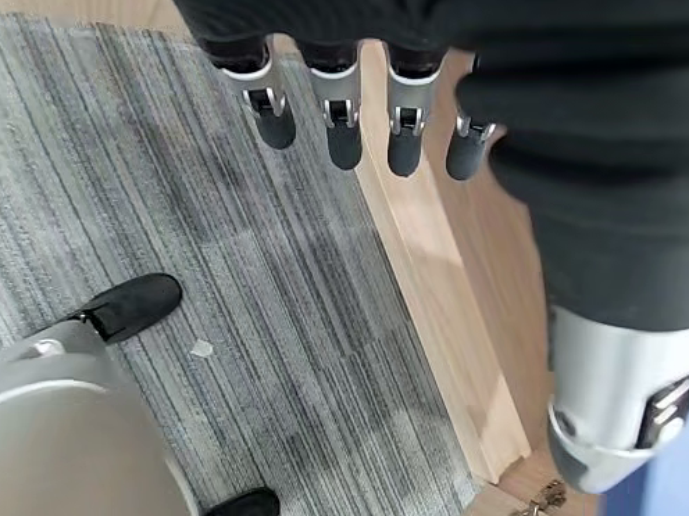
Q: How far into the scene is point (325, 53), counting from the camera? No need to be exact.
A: 0.12 m.
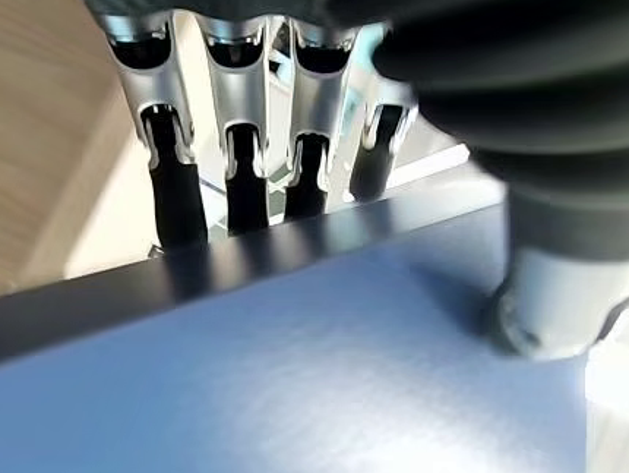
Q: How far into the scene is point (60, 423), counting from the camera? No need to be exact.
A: 0.06 m.
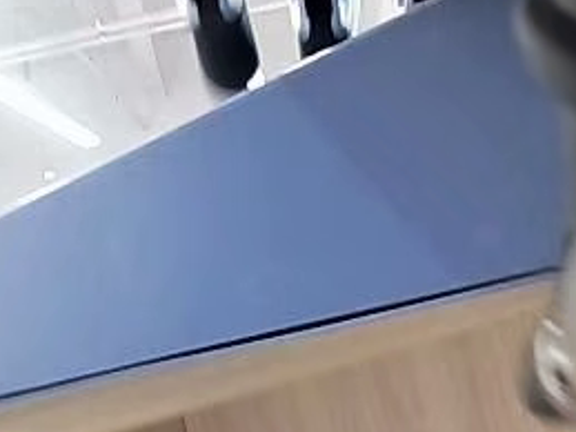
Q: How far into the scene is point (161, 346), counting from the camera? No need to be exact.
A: 0.15 m.
